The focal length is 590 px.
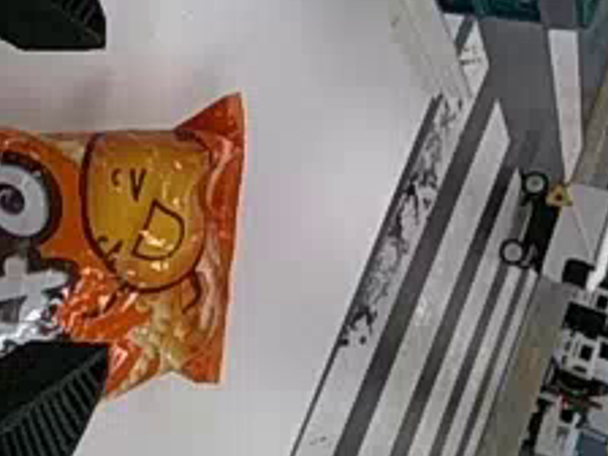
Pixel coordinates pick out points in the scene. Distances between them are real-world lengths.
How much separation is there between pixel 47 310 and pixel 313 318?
0.352 meters

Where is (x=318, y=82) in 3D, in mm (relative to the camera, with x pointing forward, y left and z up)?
(462, -12, 115)

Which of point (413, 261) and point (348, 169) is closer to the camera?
point (348, 169)

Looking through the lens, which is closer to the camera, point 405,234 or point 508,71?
point 405,234

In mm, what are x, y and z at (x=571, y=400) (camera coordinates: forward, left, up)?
(8785, -3981, -2562)

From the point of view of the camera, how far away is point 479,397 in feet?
17.371

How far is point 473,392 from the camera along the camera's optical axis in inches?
196.79

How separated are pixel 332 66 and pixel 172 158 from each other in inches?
9.38

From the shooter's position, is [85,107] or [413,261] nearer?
[85,107]

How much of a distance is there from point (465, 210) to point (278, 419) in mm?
3038

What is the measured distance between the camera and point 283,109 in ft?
1.436

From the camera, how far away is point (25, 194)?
0.724 ft

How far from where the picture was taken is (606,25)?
5.692 meters

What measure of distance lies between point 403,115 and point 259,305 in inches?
9.95

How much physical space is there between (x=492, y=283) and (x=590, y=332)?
4.879 meters

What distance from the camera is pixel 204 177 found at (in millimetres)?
291

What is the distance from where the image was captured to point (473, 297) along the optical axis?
4130 millimetres

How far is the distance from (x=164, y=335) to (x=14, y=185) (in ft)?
0.332

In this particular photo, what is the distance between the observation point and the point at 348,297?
0.615 m

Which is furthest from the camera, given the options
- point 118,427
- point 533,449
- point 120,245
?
point 533,449

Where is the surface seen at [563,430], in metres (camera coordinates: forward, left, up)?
(8.390, -3.675, -2.863)

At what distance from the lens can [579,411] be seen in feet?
28.357

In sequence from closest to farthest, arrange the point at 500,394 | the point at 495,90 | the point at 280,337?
the point at 280,337 → the point at 495,90 → the point at 500,394
